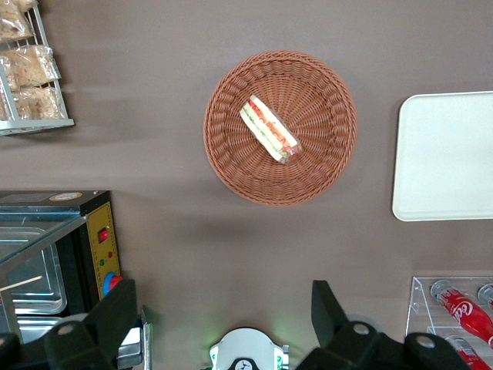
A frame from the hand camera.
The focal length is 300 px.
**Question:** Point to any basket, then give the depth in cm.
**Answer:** <231, 166>, 62.5cm

